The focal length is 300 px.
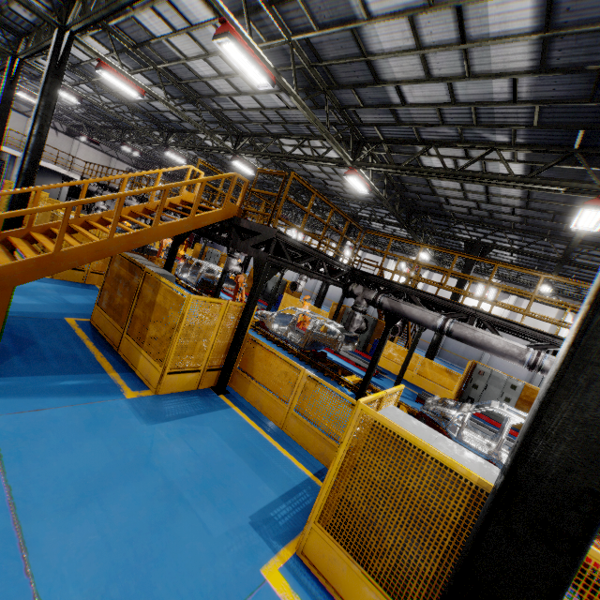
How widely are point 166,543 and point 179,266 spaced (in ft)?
53.5

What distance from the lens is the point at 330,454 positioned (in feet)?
19.9

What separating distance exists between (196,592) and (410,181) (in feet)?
50.6

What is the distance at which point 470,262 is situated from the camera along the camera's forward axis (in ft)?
51.6

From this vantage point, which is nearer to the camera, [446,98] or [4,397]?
[4,397]

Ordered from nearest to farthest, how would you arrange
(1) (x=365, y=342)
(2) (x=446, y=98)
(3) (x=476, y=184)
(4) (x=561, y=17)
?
1. (4) (x=561, y=17)
2. (2) (x=446, y=98)
3. (3) (x=476, y=184)
4. (1) (x=365, y=342)

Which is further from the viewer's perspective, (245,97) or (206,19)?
(245,97)

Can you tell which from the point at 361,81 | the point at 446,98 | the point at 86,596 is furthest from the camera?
the point at 361,81

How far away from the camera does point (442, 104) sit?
829 centimetres

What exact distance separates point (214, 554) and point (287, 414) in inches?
130

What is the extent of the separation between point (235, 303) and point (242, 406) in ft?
8.07

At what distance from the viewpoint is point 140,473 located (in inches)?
169

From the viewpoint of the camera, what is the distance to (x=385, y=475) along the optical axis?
11.5 ft

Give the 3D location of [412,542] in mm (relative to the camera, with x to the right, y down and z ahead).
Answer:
(1279, 2744, 3396)

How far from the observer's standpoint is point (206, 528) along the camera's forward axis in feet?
12.7

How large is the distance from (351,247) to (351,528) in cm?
3492

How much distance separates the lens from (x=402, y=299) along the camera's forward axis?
9.11 metres

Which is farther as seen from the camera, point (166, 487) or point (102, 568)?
point (166, 487)

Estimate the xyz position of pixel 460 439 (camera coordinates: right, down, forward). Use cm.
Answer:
(467, 405, 872)

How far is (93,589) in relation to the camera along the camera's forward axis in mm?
2871

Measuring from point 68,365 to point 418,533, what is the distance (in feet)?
22.4

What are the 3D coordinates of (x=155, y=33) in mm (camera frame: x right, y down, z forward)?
(-4904, -9030, 10156)

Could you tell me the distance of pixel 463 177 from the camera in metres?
9.47
